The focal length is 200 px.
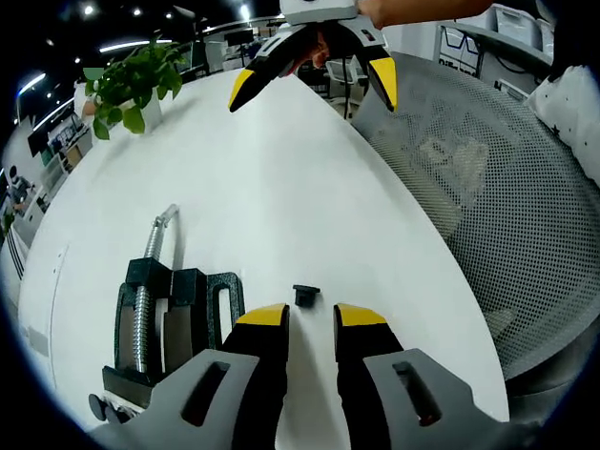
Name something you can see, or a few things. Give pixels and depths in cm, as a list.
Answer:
- stopper [307, 296]: 13.1 cm

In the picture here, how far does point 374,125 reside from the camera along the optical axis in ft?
0.896

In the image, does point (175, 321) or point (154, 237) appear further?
point (154, 237)

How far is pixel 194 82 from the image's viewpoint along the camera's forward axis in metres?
1.078

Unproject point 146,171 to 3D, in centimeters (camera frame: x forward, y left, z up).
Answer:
(27.9, 28.1, 9.5)

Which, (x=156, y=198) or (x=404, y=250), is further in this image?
(x=156, y=198)

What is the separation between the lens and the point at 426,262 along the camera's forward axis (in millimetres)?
146

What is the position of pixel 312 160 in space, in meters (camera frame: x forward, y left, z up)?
(0.247, -0.015, 0.082)

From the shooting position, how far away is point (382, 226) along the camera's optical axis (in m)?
0.175

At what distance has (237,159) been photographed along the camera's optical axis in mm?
262

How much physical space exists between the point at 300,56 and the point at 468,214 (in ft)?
0.837

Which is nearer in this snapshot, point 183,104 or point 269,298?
point 269,298

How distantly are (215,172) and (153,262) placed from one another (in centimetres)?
16.5

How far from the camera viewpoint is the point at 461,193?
16.1 cm

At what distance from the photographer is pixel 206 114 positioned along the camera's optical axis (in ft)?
1.406

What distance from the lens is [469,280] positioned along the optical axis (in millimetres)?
139

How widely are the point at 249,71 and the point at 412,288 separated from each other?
25.0cm

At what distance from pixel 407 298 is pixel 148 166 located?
435 mm
